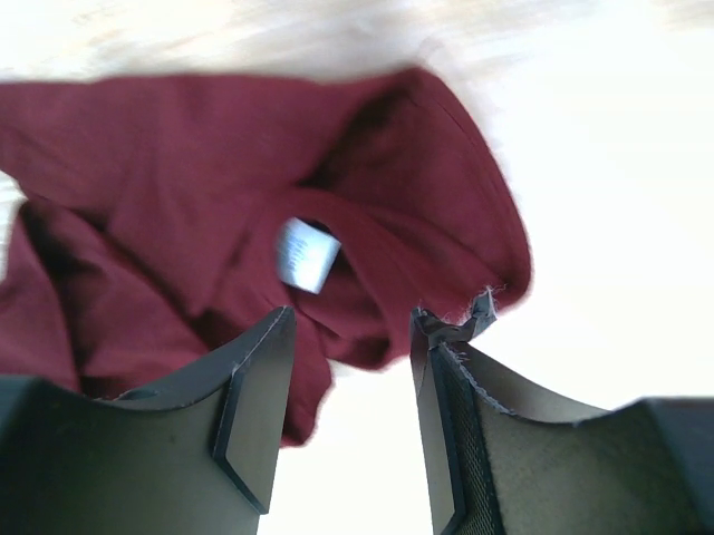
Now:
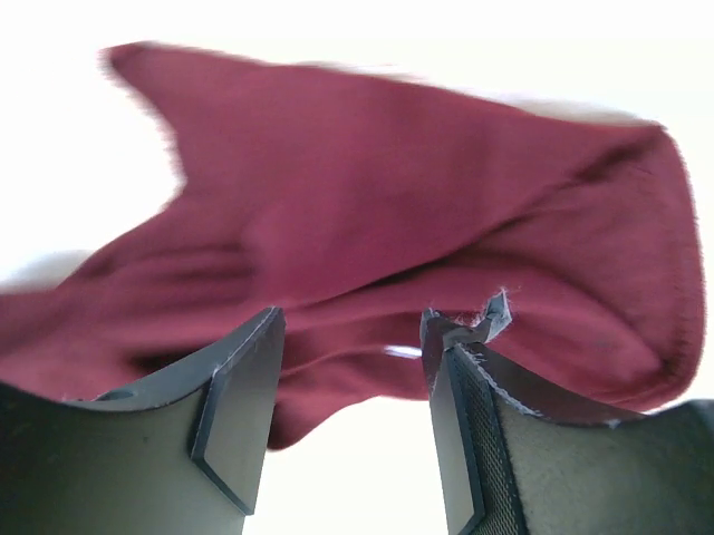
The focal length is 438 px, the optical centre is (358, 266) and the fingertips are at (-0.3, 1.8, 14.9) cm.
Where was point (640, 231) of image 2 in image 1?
[444, 162]
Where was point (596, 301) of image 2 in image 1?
[438, 233]
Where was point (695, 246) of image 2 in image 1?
[494, 167]
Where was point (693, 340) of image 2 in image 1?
[521, 255]
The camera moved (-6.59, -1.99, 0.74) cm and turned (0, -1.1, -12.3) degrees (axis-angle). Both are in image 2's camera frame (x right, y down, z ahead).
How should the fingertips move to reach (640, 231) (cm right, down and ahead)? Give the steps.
In image 1: (444, 162)
Lens distortion: small
Without the rotation = (444, 162) rotated by (0, 1.1, 12.3) degrees = (473, 183)
Disparity in x = 473 − 640 = -167 px
Pixels from centre = 473 − 358 = 115 px
Depth = (focal length × move right − pixels from centre × move ahead) / disparity = (438 × (-6.59) − 115 × 0.74) / (-167) = (-2886.42 − 85.1) / (-167) = -2971.52 / (-167) = 17.8 cm
Right of the camera ≈ 11.6 cm
Down from the camera ≈ -1.5 cm
Offset = (right, down, depth) − fingertips = (11.6, -1.5, 17.8) − (-0.3, 1.8, 14.9) = (11.9, -3.3, 2.9) cm
Is that point where the fingertips would close? no
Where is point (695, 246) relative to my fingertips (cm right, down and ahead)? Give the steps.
In image 1: (494, 167)
Lens distortion: small
Without the rotation = (494, 167) rotated by (0, 1.1, 12.3) degrees = (521, 199)
Disparity in x = 521 − 695 = -174 px
Pixels from centre = 521 − 358 = 163 px
Depth = (focal length × move right − pixels from centre × move ahead) / disparity = (438 × (-6.59) − 163 × 0.74) / (-174) = (-2886.42 − 120.62) / (-174) = -3007.04 / (-174) = 17.3 cm
Right of the camera ≈ 13.5 cm
Down from the camera ≈ -0.8 cm
Offset = (right, down, depth) − fingertips = (13.5, -0.8, 17.3) − (-0.3, 1.8, 14.9) = (13.8, -2.6, 2.4) cm
Is that point where the fingertips would close? no
